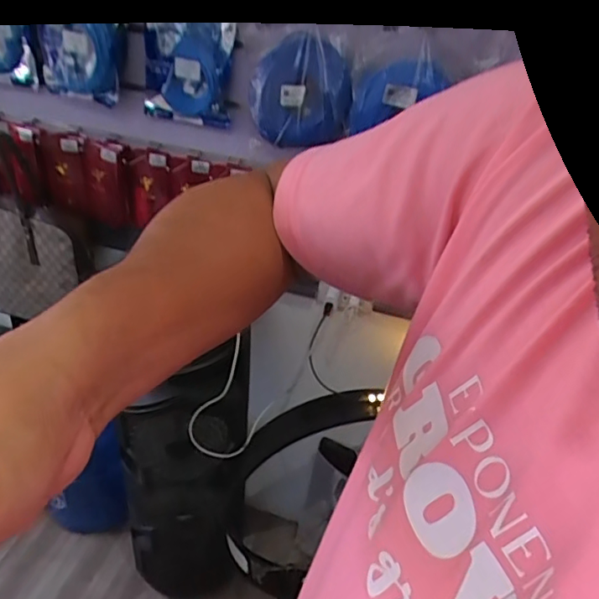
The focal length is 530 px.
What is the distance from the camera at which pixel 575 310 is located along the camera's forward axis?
7.88 inches

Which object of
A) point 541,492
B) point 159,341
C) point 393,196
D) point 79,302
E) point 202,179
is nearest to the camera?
point 541,492

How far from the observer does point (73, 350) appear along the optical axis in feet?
0.635

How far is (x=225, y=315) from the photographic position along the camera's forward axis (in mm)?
319

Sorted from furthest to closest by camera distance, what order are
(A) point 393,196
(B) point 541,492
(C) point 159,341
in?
1. (A) point 393,196
2. (C) point 159,341
3. (B) point 541,492

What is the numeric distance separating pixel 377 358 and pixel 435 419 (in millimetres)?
1041

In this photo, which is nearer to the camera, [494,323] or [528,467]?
[528,467]

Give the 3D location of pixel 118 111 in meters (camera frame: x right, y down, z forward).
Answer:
(-0.337, -0.352, 0.996)

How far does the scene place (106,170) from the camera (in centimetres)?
105.0

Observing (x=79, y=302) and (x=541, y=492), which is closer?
(x=541, y=492)

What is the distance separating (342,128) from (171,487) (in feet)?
2.548

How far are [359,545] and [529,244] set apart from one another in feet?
0.554

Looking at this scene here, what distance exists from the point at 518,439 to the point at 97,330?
16.6cm

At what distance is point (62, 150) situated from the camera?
104.3 centimetres

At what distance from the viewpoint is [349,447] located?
1.312 m

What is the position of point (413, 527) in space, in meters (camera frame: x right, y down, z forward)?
(0.049, 0.098, 0.229)

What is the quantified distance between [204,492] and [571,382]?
1062mm

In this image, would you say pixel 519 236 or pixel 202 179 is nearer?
pixel 519 236

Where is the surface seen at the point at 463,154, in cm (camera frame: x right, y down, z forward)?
(8.1, -7.1, 26.2)

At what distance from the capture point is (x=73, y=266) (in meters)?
1.074

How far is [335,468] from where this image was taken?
1.293 m

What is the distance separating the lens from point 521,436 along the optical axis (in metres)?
0.200

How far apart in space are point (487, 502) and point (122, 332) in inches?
6.29
